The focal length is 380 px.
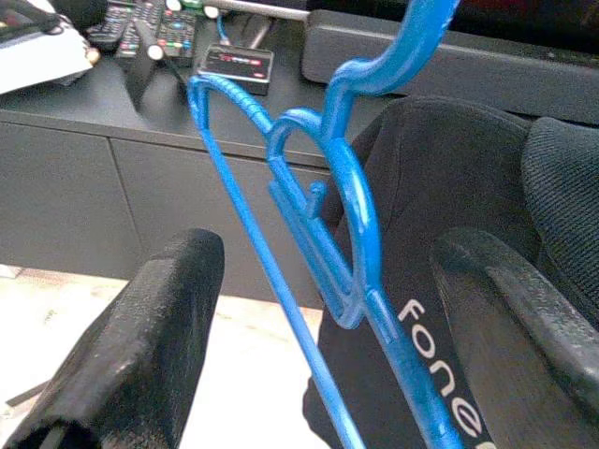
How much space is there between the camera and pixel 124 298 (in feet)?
0.214

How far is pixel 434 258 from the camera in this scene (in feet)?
0.330

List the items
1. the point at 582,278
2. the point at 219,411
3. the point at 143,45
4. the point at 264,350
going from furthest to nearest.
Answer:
the point at 264,350, the point at 219,411, the point at 143,45, the point at 582,278

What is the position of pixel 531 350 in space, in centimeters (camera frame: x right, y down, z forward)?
(3.7, 2.0, 6.2)

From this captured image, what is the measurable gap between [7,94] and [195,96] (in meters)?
0.303

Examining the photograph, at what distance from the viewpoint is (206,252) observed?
8.8 centimetres

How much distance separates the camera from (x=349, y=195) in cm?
12.0

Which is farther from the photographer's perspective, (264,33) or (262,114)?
(264,33)

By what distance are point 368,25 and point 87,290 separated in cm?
81.5

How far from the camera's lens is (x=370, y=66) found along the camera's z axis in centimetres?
9.9

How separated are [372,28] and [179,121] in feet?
0.891

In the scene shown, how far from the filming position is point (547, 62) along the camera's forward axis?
501 millimetres

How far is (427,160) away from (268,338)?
0.706m

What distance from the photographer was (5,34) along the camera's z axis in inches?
16.77

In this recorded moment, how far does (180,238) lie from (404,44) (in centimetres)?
6.7

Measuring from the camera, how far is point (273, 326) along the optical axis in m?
0.885

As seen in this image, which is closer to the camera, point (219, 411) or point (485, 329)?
point (485, 329)

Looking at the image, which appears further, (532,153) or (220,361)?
(220,361)

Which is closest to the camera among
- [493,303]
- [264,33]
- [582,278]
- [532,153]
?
[493,303]

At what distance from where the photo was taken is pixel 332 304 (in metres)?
0.158

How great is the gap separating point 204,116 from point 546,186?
0.223m

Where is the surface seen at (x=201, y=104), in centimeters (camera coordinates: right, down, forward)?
(-7.4, -8.8, 27.5)

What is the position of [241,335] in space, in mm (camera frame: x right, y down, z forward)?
(-144, 249, 862)
